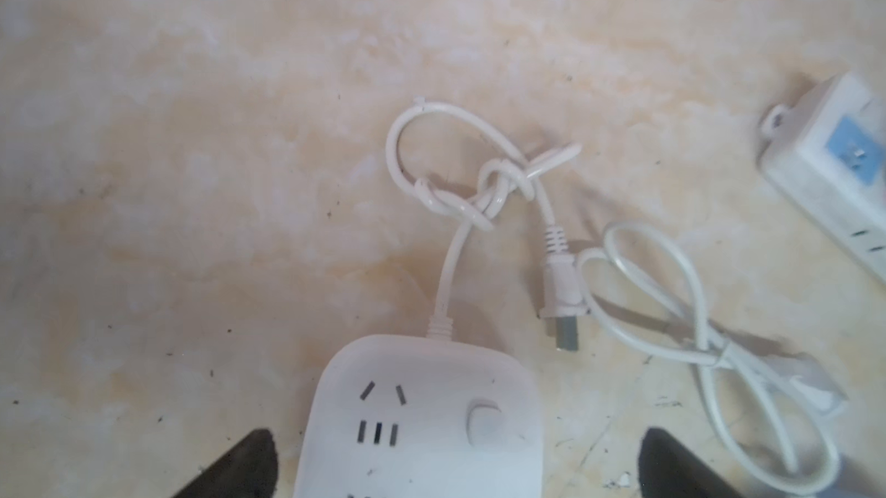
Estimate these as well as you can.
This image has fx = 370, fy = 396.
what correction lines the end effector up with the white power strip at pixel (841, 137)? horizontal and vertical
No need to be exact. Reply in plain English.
Move 9 inches right and 2 inches up to align with the white power strip at pixel (841, 137).
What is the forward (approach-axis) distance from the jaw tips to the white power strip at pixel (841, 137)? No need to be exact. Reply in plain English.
7 inches.
